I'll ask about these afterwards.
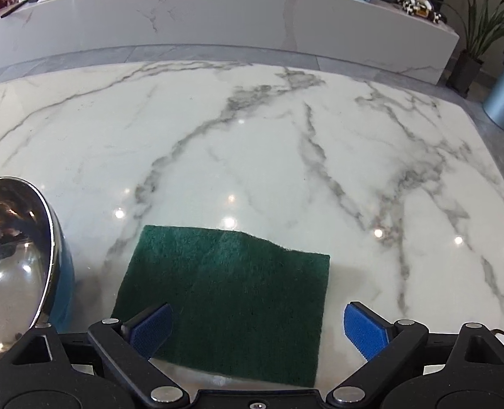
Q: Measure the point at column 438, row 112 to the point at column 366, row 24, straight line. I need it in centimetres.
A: 98.4
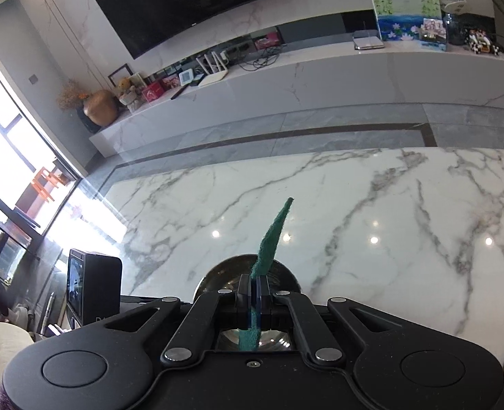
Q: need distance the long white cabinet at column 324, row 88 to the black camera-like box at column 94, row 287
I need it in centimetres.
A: 140.1
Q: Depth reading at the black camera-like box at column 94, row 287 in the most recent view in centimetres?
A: 16.1
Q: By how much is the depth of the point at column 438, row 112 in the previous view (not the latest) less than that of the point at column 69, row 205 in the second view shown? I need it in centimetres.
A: 177.2
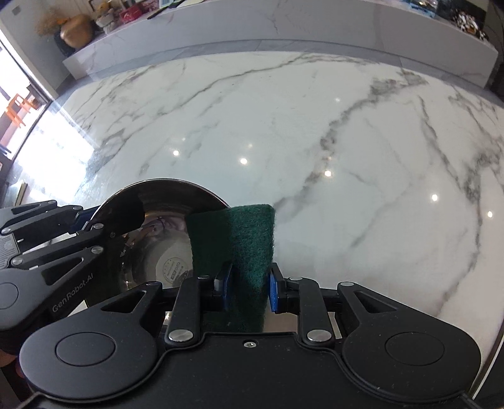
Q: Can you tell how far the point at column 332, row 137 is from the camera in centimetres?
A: 25.7
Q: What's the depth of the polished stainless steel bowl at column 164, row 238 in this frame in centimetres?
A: 17.4
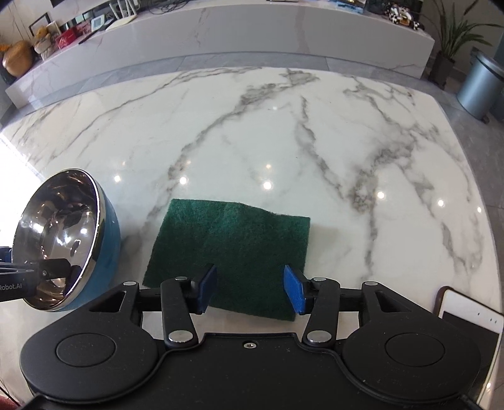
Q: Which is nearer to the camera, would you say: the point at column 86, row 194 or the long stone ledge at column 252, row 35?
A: point at column 86, row 194
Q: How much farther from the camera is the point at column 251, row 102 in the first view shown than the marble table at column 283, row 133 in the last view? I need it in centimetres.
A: 5.7
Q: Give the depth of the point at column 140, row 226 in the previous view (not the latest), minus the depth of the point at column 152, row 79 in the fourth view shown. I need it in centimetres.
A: -18.1
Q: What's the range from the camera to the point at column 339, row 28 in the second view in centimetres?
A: 119.0
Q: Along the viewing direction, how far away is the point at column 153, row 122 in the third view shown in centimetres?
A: 33.4
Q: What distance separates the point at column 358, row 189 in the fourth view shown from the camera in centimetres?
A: 22.6
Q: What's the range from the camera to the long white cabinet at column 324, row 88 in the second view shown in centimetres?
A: 126.1
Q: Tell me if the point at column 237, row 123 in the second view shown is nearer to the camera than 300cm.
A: Yes
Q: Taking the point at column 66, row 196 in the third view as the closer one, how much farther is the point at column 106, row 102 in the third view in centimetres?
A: 9.9
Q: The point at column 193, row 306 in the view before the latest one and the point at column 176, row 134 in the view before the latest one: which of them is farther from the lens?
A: point at column 176, row 134 in the view before the latest one
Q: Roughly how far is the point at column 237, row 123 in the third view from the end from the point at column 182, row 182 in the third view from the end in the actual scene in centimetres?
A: 111.3
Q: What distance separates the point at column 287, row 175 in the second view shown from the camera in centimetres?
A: 49.3
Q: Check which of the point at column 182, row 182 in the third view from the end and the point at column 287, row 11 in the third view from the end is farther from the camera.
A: point at column 287, row 11 in the third view from the end
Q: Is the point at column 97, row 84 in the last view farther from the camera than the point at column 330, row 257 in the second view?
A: Yes
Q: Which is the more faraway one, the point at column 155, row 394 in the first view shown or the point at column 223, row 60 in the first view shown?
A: point at column 223, row 60 in the first view shown
